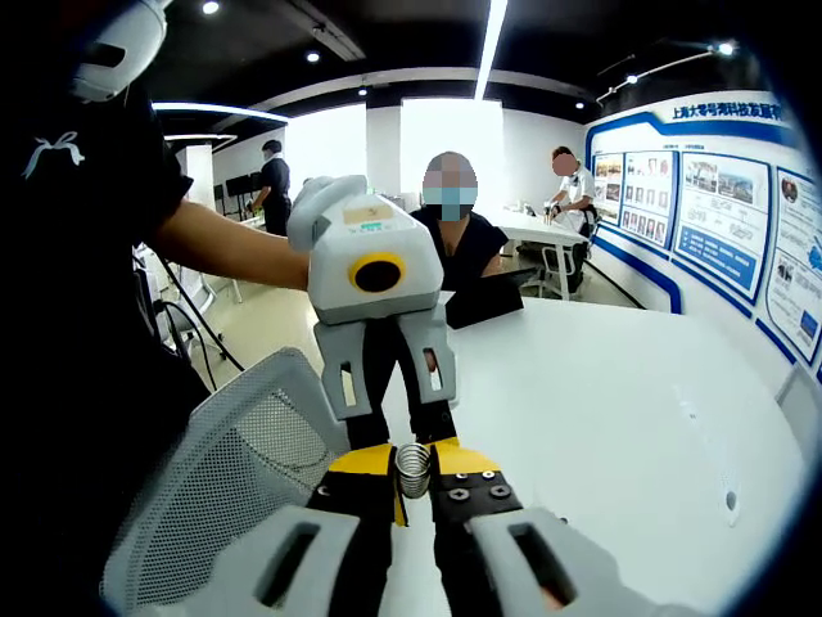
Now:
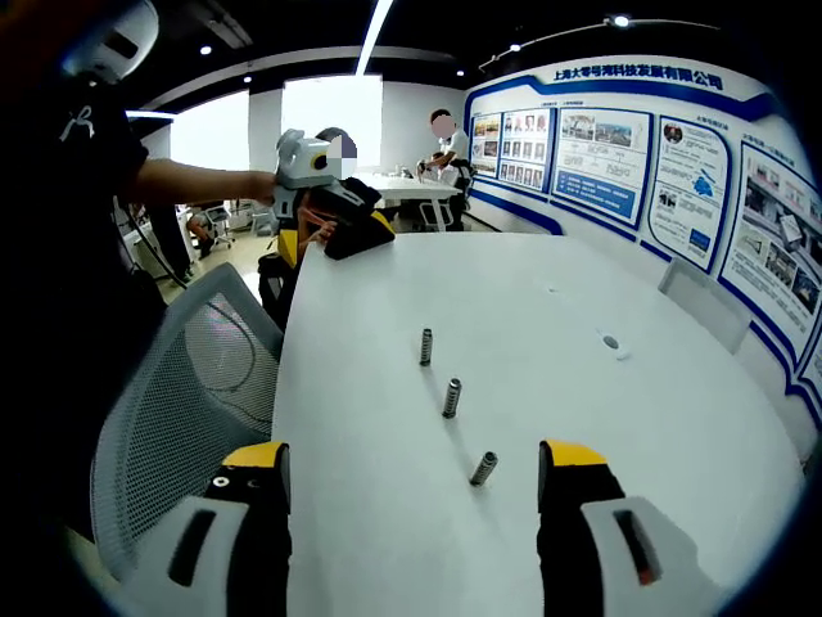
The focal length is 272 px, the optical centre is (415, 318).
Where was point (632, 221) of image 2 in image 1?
[751, 295]
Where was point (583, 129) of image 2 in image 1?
[706, 178]
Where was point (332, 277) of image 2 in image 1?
hidden
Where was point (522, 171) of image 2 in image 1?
[644, 221]
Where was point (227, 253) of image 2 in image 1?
hidden
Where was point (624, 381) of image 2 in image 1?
out of view
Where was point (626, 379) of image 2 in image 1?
out of view
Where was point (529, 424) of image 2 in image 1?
out of view
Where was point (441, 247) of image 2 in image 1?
[579, 328]
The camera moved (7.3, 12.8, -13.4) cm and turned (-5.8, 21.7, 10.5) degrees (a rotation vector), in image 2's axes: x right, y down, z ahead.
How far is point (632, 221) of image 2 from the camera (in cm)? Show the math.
In image 1: (751, 295)
Lens distortion: too large to triangulate
Estimated depth ~ 160.8 cm
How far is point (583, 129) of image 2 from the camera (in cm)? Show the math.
In image 1: (706, 178)
Lens distortion: too large to triangulate
Estimated depth ~ 176.5 cm
